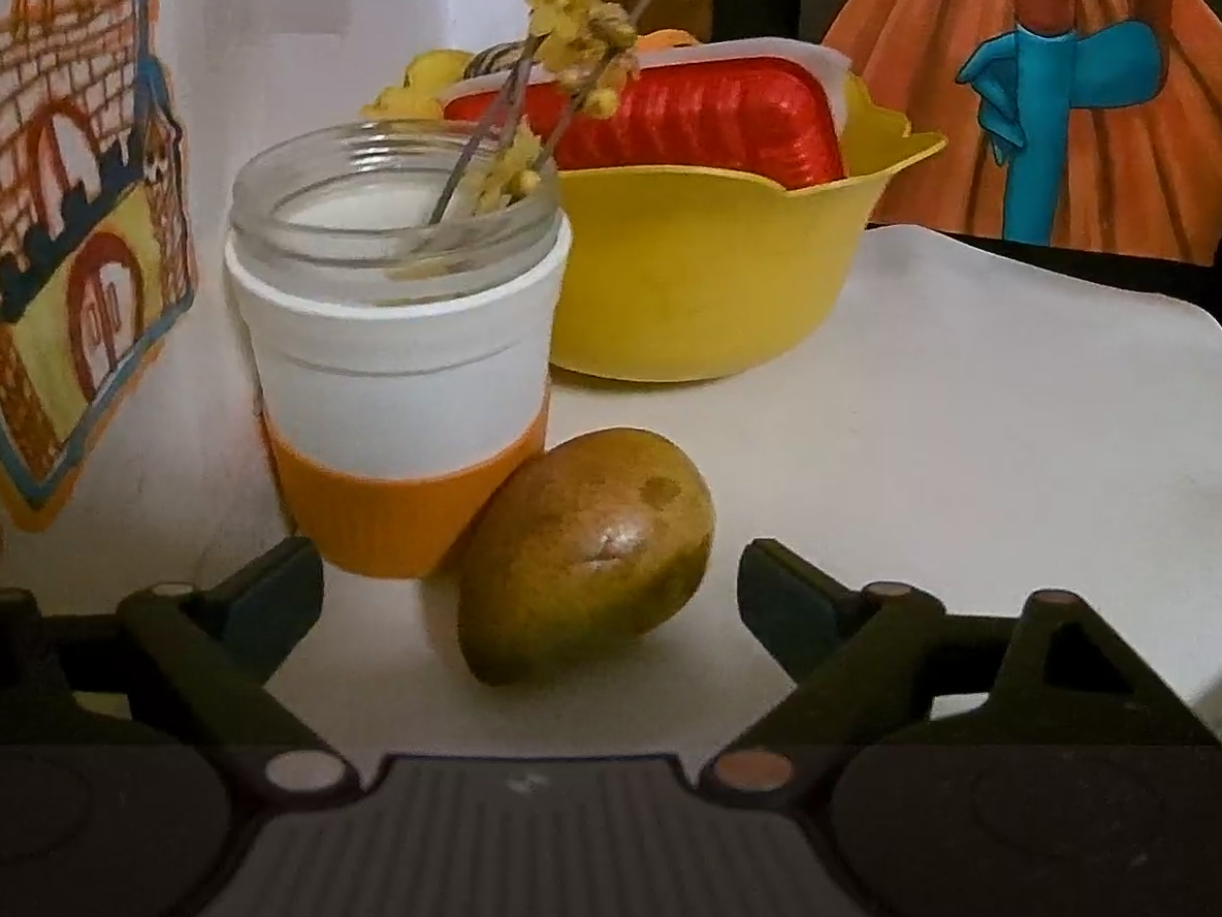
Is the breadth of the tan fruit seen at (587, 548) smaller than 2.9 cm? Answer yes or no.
no
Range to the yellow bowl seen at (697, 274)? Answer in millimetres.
I'd estimate 226 mm.
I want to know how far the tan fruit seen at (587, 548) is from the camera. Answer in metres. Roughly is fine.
Close to 0.17 m.
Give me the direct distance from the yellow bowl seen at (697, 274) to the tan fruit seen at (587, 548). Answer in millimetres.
About 98 mm, straight-line.
